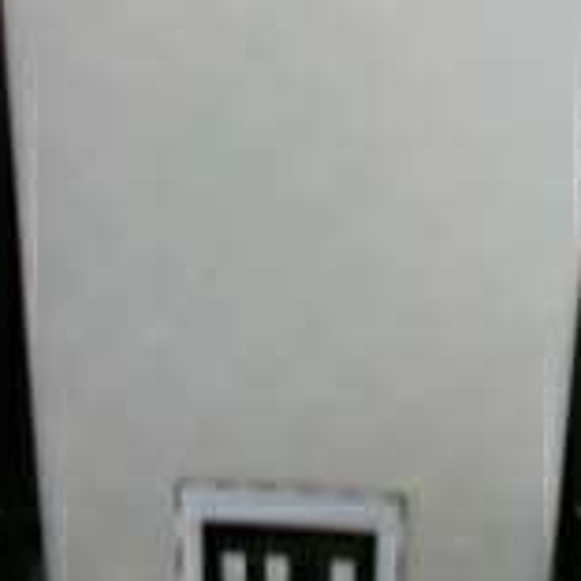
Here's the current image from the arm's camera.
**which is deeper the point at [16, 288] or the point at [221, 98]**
the point at [16, 288]

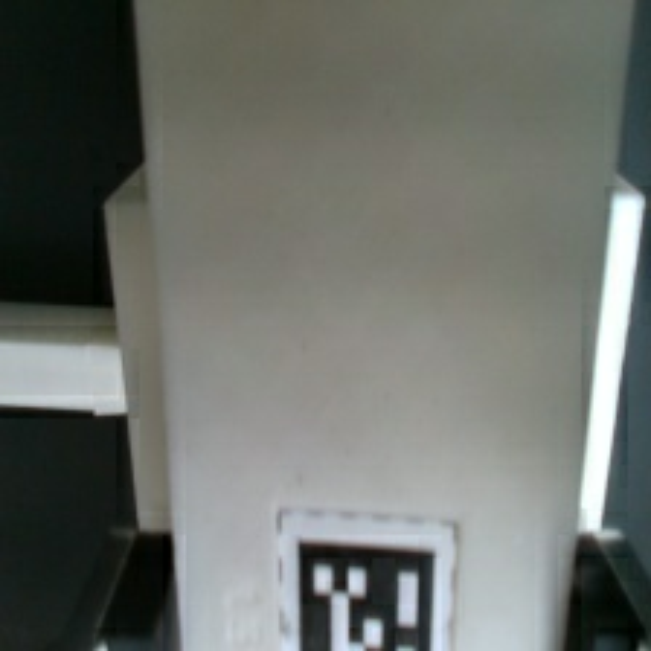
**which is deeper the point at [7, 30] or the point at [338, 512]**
the point at [7, 30]

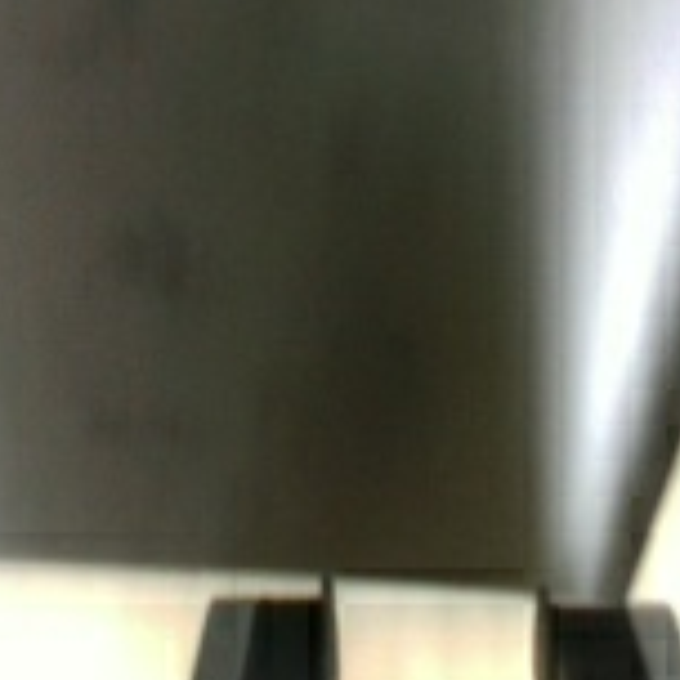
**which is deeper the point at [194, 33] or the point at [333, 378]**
the point at [333, 378]

